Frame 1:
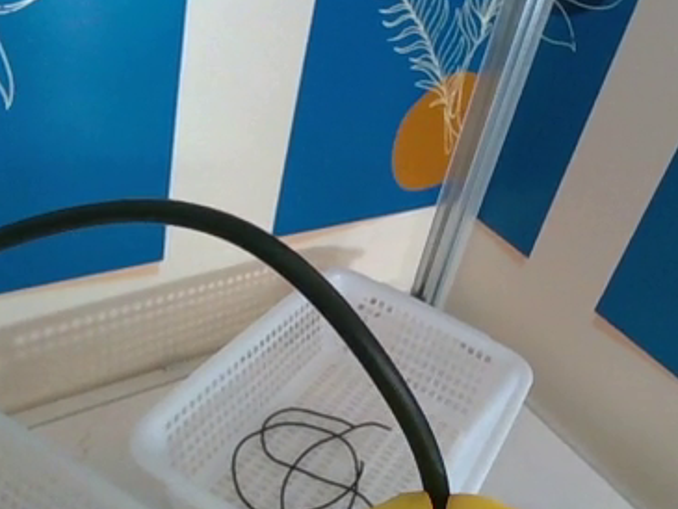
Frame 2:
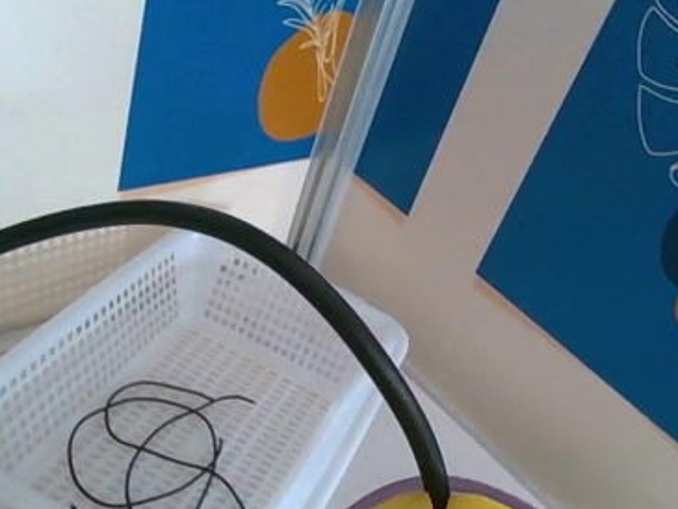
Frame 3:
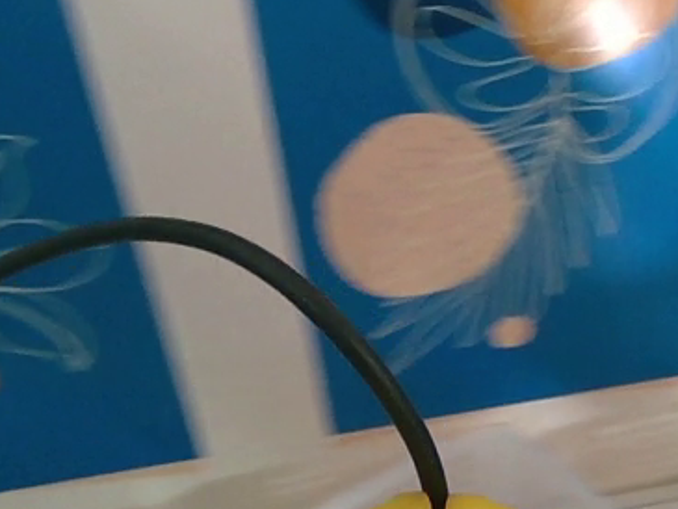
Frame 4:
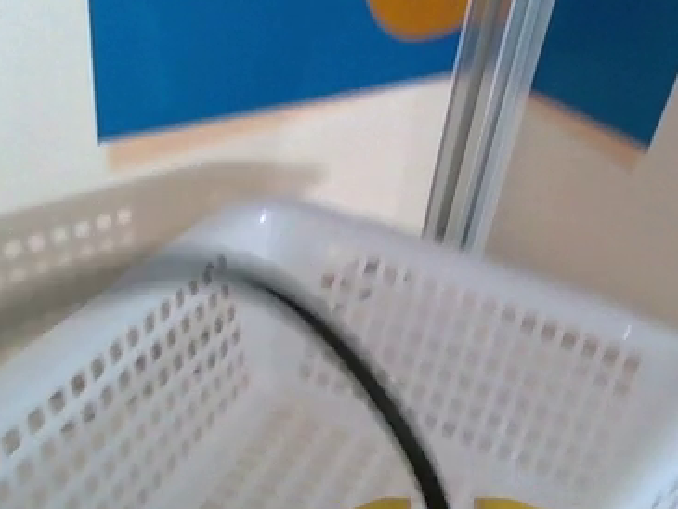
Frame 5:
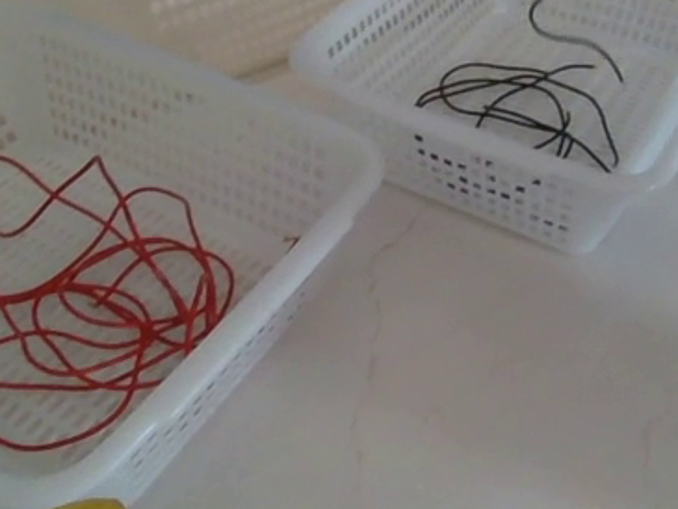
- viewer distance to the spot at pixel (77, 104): 561 millimeters
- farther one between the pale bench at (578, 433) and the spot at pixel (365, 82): the spot at pixel (365, 82)
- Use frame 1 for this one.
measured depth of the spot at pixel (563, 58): 808 millimeters
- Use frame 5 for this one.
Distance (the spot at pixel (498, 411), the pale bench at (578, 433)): 47 millimeters
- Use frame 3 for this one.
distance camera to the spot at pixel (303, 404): 713 millimeters
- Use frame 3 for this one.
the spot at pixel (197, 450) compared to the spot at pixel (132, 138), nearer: the spot at pixel (132, 138)
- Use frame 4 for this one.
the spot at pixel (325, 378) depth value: 395 millimeters
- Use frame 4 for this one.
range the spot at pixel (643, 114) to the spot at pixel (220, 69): 261 millimeters
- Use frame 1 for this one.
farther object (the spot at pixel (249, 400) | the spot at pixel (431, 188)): the spot at pixel (431, 188)
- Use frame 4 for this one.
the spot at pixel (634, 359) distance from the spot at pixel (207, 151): 246 millimeters
